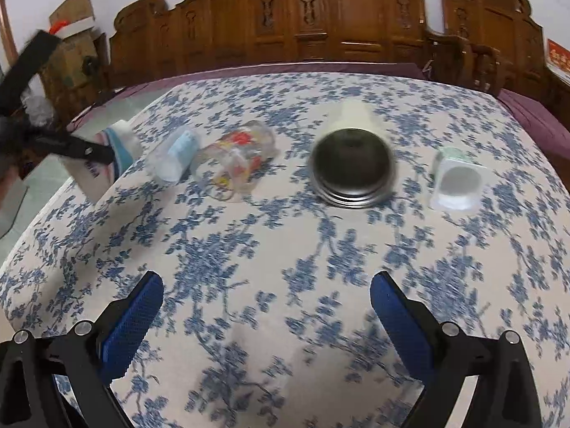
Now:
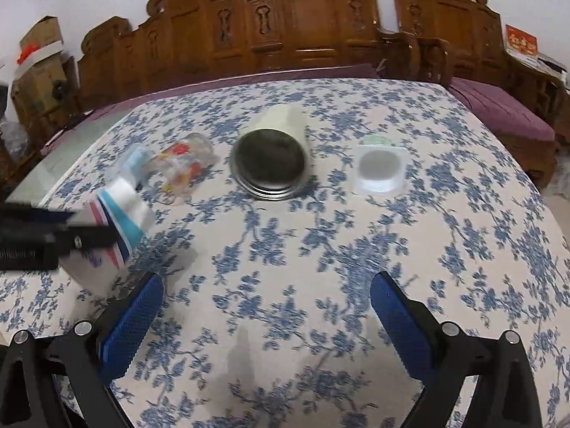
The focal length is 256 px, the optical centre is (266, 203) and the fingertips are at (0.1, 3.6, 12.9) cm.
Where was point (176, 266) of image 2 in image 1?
[238, 279]
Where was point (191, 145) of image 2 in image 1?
[254, 135]
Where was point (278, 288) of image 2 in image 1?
[361, 313]
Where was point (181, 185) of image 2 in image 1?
[240, 180]
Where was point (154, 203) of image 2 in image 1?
[205, 197]
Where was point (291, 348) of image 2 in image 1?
[374, 380]
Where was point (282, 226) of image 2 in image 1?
[361, 239]
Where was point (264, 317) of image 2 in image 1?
[346, 345]
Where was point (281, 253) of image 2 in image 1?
[362, 271]
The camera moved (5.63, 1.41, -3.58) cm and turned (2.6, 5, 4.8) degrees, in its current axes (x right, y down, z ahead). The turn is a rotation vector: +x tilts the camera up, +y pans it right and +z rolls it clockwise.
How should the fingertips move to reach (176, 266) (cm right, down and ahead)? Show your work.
Match in image 1: (238, 279)
Lens distortion: too large to triangulate
Estimated depth ~ 25.3 cm
Right of the camera ~ -9.5 cm
Down from the camera ~ 6.7 cm
Offset = (right, down, depth) - fingertips = (-9.5, 6.7, 25.3) - (0.1, 3.6, 12.9) = (-9.6, 3.1, 12.4) cm
Between the fingers? no
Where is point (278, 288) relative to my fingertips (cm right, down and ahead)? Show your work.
Match in image 1: (361, 313)
Lens distortion: too large to triangulate
Estimated depth ~ 21.9 cm
Right of the camera ~ 1.1 cm
Down from the camera ~ 7.6 cm
Offset = (right, down, depth) - fingertips = (1.1, 7.6, 21.9) - (0.1, 3.6, 12.9) = (1.0, 4.0, 9.0) cm
Between the fingers? no
